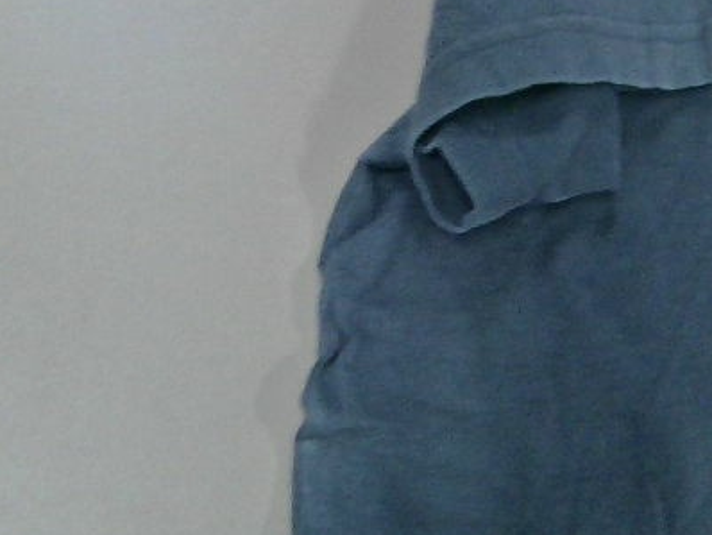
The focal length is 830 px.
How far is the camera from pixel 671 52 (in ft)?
1.047

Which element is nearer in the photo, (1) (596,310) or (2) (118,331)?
(2) (118,331)

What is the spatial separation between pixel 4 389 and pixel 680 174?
0.239 metres

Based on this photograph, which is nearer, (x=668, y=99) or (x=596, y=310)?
(x=596, y=310)

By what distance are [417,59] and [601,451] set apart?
0.145m

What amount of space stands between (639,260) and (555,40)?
0.269 feet

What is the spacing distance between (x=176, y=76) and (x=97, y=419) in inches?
4.36

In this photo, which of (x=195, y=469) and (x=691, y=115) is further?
(x=691, y=115)

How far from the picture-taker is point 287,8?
286mm

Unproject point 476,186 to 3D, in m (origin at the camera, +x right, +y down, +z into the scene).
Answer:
(0.038, -0.026, 0.265)

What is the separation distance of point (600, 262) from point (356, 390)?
0.325ft

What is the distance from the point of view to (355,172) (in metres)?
0.272

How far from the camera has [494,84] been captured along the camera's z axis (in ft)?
0.909

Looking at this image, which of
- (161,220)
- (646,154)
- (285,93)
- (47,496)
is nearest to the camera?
(47,496)

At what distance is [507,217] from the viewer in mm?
279

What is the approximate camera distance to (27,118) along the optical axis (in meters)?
0.255

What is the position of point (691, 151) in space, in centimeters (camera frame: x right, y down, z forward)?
(12.6, -4.4, 31.2)

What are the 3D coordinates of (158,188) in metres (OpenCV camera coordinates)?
(-0.060, -0.024, 0.256)

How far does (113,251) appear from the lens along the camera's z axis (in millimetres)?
247

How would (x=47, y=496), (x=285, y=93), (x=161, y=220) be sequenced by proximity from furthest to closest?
(x=285, y=93), (x=161, y=220), (x=47, y=496)

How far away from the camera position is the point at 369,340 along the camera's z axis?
255 mm

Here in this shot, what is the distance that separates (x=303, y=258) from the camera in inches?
10.20

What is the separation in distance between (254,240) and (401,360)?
58mm
